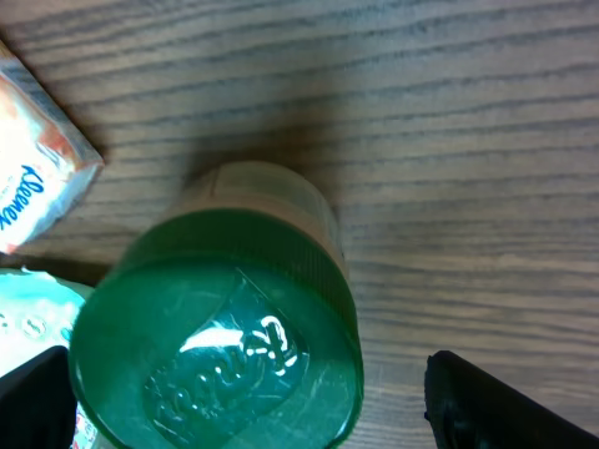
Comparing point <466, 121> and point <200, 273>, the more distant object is point <466, 121>.
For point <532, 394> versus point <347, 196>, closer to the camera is point <347, 196>.
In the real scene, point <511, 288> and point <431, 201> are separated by 5.2 centimetres, point to point.
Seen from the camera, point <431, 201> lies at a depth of 16.0 centimetres.
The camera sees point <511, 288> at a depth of 17.3 centimetres.
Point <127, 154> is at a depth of 15.3 centimetres.
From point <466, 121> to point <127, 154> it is 12.7 centimetres.
